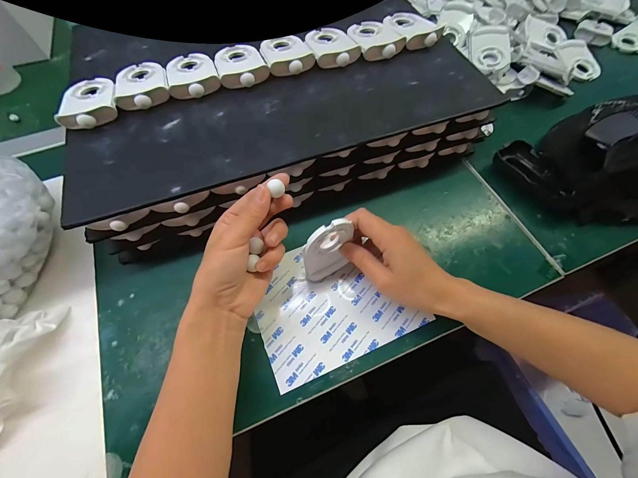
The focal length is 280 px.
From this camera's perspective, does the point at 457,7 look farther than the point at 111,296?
Yes

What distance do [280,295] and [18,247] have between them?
0.27 metres

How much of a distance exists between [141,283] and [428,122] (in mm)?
375

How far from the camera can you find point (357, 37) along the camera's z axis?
14.66 inches

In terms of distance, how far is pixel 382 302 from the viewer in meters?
0.30

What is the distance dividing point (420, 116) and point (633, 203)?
27.6 cm

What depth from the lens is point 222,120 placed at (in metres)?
0.32

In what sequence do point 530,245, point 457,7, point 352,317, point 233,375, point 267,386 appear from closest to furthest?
point 233,375
point 267,386
point 352,317
point 530,245
point 457,7

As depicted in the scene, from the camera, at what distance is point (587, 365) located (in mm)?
255

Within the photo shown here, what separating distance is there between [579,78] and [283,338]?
2.200ft

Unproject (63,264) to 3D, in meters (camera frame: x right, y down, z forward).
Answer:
(-0.304, 0.030, 0.332)

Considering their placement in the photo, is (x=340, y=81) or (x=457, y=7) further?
(x=457, y=7)

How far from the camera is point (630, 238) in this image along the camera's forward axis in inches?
13.40

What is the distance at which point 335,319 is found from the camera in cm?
29.6

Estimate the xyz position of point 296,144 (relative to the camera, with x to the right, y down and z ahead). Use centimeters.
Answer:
(-2.4, -10.1, 29.7)

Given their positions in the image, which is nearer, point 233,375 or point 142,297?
point 233,375

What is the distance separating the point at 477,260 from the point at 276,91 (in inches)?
12.31

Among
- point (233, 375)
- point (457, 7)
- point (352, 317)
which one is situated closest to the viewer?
point (233, 375)

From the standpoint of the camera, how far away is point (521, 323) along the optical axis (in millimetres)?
250

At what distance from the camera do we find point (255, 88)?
33.9 centimetres

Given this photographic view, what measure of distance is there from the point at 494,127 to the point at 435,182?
0.15 meters

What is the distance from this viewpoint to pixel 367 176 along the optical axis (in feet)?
1.22

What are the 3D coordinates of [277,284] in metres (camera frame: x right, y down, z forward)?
(-0.047, 0.051, 0.315)
